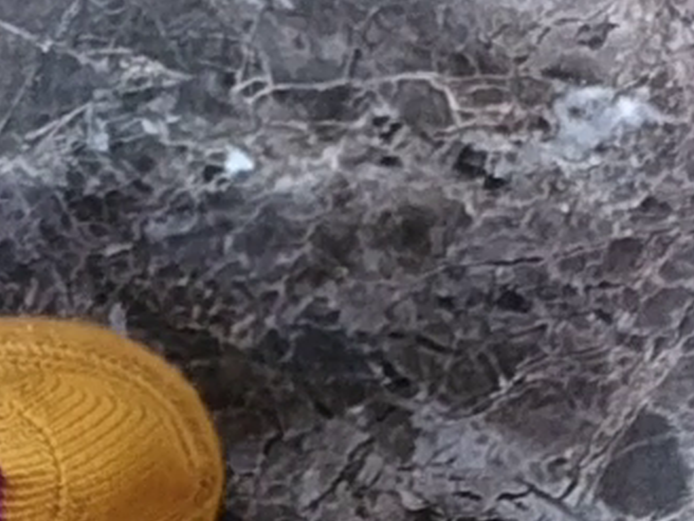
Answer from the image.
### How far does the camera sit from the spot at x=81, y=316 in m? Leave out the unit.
0.107

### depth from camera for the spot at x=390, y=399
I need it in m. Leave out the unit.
0.105

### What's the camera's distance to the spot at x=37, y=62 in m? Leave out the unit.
0.108

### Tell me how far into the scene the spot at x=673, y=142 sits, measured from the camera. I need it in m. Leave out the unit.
0.105

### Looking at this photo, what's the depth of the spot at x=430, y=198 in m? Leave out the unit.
0.106

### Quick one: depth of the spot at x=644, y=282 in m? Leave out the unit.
0.105

